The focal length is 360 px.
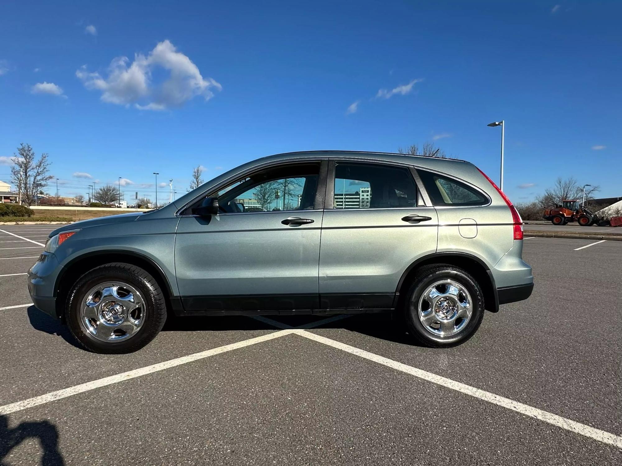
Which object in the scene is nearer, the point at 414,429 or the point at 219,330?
the point at 414,429

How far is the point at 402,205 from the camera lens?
338cm

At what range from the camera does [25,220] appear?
28.4 m

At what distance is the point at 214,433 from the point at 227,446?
15 centimetres

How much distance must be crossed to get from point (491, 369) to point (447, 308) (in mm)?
625

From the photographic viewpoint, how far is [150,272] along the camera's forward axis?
3.30 meters

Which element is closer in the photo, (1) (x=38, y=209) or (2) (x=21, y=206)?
(2) (x=21, y=206)

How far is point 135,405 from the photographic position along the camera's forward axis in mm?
2418

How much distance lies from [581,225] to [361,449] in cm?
3750

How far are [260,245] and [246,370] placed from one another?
1056 mm

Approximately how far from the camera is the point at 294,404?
244 centimetres

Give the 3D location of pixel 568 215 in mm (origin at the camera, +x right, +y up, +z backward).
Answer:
(22993, 1544, -32062)

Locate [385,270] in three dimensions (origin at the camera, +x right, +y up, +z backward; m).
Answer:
(0.68, -0.34, -3.29)

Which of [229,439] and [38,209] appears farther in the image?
[38,209]

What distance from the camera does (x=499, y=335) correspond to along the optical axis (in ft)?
12.3

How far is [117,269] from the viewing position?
3.17 meters

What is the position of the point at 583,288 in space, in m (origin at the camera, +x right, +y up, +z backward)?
(4.47, -0.91, -5.87)

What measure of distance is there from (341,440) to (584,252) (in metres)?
12.0

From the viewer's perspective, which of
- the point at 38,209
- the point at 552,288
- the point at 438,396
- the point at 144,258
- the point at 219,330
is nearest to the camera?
the point at 438,396

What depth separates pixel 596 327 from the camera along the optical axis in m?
3.96

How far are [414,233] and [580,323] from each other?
2518 mm

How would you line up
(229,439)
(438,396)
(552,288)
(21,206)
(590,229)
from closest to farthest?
(229,439)
(438,396)
(552,288)
(590,229)
(21,206)

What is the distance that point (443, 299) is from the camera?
3350 mm
